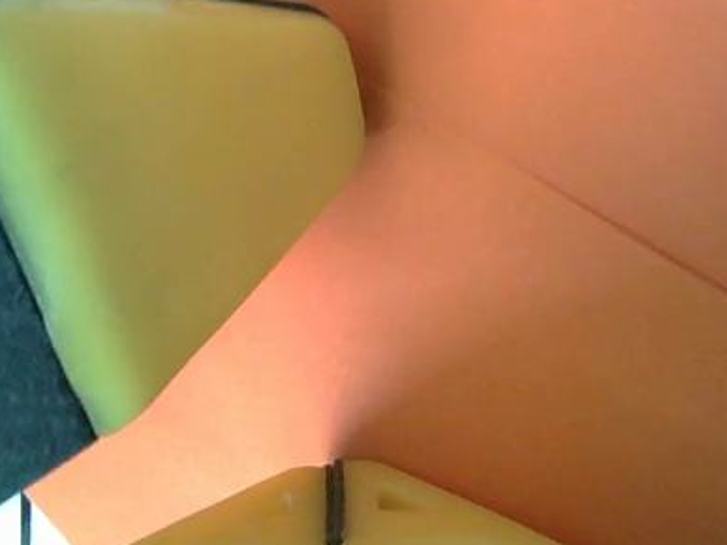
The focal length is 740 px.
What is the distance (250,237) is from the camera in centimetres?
6.6

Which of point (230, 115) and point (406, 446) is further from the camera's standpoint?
point (406, 446)

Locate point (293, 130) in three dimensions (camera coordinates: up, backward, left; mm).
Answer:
(13, -69, 7)

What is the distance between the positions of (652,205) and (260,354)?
0.055 m

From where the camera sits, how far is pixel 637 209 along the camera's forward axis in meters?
0.068

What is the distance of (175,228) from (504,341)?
0.123 ft

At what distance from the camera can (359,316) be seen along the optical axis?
8.9 centimetres

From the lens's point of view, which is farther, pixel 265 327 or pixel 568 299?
pixel 265 327

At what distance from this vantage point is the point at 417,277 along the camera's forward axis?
0.273 feet

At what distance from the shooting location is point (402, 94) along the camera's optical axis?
78 mm

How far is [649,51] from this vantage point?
0.064m

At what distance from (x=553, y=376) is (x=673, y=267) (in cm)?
1.7

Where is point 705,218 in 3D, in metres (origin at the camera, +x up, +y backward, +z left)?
(0.005, -0.065, -0.029)

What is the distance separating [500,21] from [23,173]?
0.149 ft

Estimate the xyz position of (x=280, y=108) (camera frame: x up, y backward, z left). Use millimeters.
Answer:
(15, -67, 8)

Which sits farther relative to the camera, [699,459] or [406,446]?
[406,446]

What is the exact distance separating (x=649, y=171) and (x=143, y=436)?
91mm

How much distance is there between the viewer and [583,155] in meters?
0.069

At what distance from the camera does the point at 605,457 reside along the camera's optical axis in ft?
0.249

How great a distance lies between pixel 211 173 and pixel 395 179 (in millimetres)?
26

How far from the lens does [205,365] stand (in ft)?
0.356
